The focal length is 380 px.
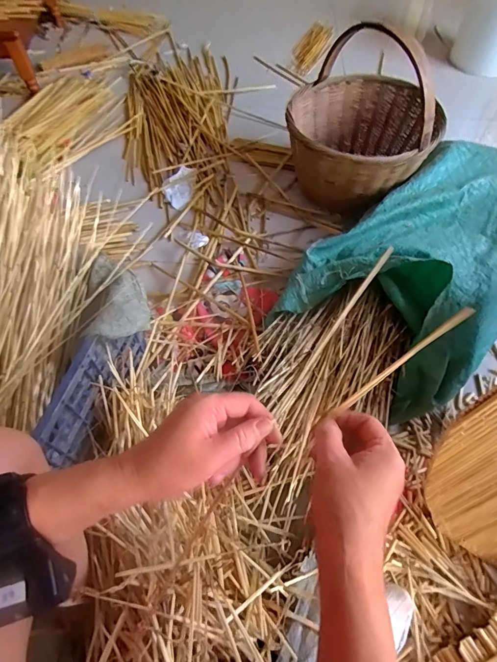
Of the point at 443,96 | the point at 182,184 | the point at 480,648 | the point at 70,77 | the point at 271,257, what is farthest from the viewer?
the point at 443,96

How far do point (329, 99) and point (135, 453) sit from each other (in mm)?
1240

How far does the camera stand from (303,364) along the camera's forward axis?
78.6 cm

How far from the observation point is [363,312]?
83.5 centimetres

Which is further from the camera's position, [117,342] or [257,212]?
[257,212]

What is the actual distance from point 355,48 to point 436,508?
1.956 m

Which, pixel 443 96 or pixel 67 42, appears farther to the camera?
pixel 443 96

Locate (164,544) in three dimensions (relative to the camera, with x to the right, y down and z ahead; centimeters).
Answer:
(-11.7, 30.0, 53.0)

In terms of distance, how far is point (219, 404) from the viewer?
0.306 m

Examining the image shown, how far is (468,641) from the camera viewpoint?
624 mm

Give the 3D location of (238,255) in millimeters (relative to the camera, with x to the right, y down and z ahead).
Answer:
(-29, -215, 1072)

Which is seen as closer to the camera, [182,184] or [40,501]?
[40,501]

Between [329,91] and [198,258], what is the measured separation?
663mm

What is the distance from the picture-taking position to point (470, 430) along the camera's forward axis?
20.23 inches

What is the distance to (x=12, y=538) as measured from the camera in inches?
10.90

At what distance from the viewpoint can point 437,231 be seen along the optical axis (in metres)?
0.965

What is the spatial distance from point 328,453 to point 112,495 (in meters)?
0.168

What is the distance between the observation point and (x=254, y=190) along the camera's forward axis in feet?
3.925

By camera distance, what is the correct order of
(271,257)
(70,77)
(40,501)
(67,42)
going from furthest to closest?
(67,42) → (70,77) → (271,257) → (40,501)

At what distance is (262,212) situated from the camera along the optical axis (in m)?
1.165

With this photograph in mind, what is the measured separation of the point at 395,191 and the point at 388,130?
1.225ft

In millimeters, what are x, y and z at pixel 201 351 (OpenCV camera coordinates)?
(-112, 48, 897)

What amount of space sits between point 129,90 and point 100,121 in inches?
8.04
